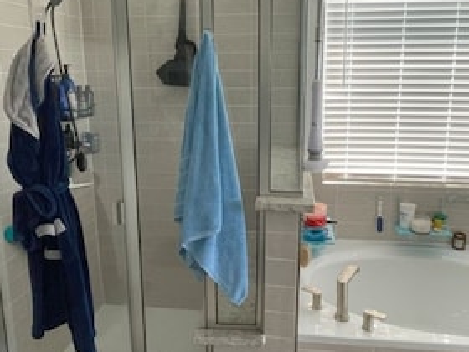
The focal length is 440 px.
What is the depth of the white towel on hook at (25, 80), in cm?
150.5
